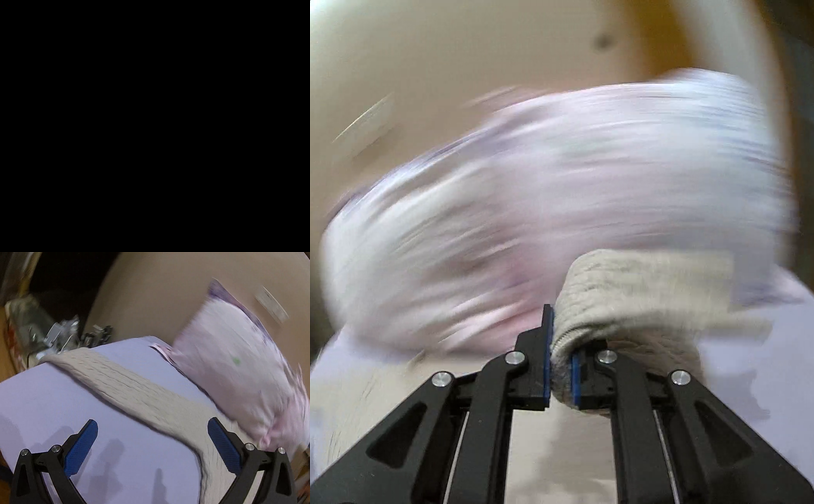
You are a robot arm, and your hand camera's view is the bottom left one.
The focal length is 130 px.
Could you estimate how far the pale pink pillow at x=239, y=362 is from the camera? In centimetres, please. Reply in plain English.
The depth is 32.5 cm.
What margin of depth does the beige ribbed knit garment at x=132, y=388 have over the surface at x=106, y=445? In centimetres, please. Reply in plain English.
Roughly 8.3 cm farther from the camera.
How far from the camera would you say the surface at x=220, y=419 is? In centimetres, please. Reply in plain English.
Roughly 31.9 cm from the viewpoint.
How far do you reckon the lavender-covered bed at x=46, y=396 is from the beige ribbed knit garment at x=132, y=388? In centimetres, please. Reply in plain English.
Around 13.5 cm, point to point.
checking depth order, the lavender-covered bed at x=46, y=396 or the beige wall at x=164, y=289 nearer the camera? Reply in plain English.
The lavender-covered bed is nearer.
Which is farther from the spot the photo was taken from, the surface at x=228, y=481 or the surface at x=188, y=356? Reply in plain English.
The surface at x=188, y=356, I'd say.
